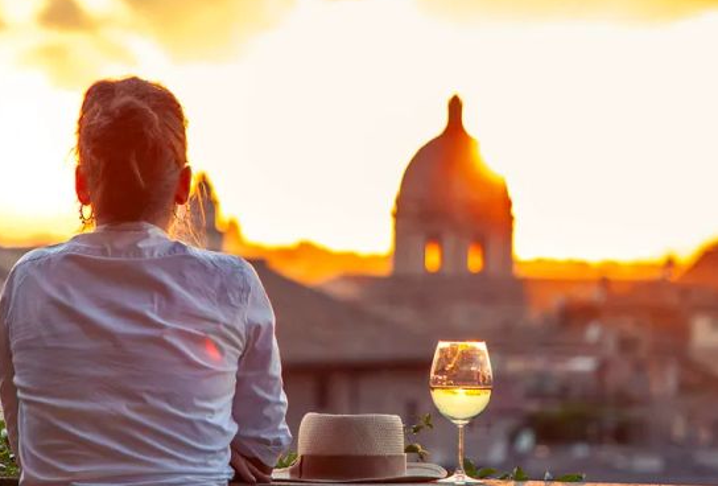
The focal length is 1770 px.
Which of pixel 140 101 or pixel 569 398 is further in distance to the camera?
pixel 569 398

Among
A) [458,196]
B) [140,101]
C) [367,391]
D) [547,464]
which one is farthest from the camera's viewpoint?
[458,196]

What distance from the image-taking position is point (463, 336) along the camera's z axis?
6782 centimetres

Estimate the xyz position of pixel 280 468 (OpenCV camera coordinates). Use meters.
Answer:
(-0.14, 0.41, 3.24)

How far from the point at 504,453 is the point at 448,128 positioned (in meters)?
10.8

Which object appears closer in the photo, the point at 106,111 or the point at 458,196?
the point at 106,111

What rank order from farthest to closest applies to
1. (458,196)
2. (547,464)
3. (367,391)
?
1. (458,196)
2. (547,464)
3. (367,391)

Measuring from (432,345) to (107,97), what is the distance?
34.9 meters

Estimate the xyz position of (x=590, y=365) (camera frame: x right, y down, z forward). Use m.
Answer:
(9.39, 4.95, 71.83)

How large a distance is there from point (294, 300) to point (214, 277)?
3373 cm

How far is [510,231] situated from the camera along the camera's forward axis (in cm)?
7234

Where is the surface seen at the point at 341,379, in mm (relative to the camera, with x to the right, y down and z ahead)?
(-325, 2491, 32301)

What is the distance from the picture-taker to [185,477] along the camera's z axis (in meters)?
2.55

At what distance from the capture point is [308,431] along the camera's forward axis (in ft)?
9.90

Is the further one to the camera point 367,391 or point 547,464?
point 547,464

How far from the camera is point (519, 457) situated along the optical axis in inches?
2179

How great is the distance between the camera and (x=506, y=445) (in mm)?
58837

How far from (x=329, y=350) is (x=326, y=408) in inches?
72.4

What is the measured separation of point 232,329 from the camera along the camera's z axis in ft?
8.59

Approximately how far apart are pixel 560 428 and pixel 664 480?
15.4 meters

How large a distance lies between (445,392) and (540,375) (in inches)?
2653

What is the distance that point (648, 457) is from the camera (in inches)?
2190

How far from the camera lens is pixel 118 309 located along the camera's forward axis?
257 centimetres
